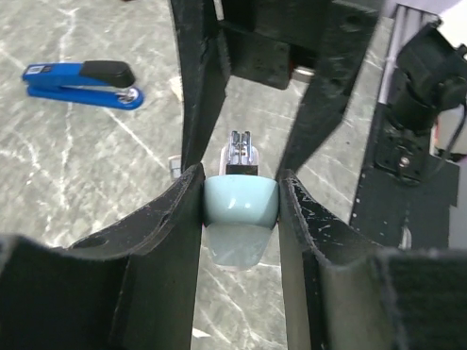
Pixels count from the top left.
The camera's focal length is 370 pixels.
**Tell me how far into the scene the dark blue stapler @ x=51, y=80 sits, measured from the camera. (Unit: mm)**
470 mm

